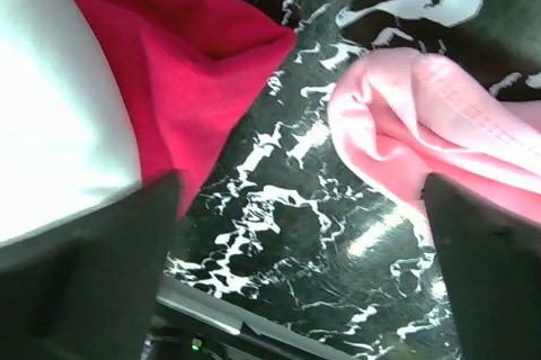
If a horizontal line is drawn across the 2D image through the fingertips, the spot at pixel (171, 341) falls below it.
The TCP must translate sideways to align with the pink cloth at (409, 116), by 0.034 meters to the right.
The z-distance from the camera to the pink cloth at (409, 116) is 0.141 meters.
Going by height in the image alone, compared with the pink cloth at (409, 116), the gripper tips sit lower.
